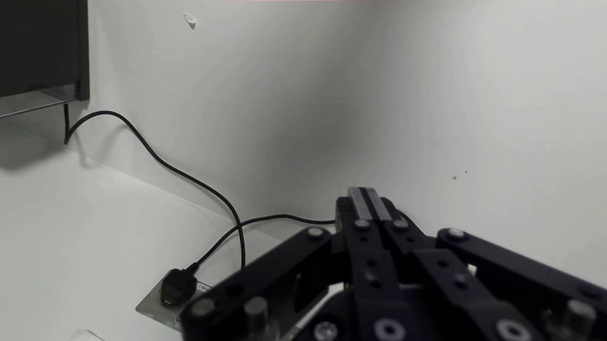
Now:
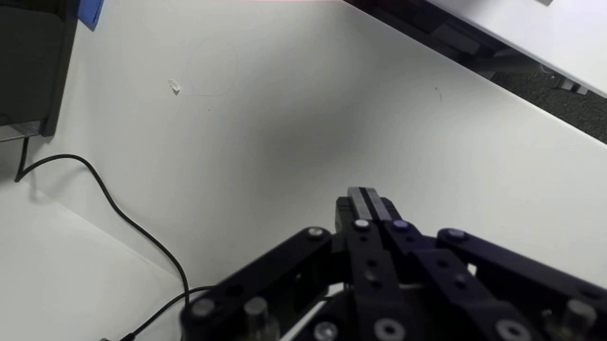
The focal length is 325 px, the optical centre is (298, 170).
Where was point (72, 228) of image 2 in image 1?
[124, 185]
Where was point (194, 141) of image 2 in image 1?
[219, 74]
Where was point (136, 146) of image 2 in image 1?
[166, 93]
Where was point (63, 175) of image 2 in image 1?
[106, 138]
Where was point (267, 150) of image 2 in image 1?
[292, 67]
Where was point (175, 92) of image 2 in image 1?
[192, 25]
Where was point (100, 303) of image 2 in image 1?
[162, 242]
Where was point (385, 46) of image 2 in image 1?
out of view
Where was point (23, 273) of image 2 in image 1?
[90, 224]
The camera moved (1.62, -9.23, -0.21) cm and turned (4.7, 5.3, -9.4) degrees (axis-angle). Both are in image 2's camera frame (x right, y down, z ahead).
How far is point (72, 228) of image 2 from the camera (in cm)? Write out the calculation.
In image 1: (124, 185)
Lens distortion: small
Without the rotation = (124, 185) rotated by (-4.7, -5.3, 9.4) degrees = (80, 180)
Parallax in y = 180 - 228 = -48 px
Pixels from centre = 180 - 170 = 10 px
Depth = (focal length * move down - pixels from centre * move ahead) / parallax = (325 * (-9.23) - 10 * (-0.21)) / (-48) = (-2999.75 - (-2.1)) / (-48) = -2997.65 / (-48) = 62.5 cm
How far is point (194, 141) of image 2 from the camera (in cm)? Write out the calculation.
In image 1: (219, 74)
Lens distortion: small
Without the rotation = (219, 74) rotated by (-4.7, -5.3, 9.4) degrees = (203, 86)
Parallax in y = 86 - 141 = -55 px
Pixels from centre = 86 - 170 = -84 px
Depth = (focal length * move down - pixels from centre * move ahead) / parallax = (325 * (-9.23) - (-84) * (-0.21)) / (-55) = (-2999.75 - 17.64) / (-55) = -3017.39 / (-55) = 54.9 cm
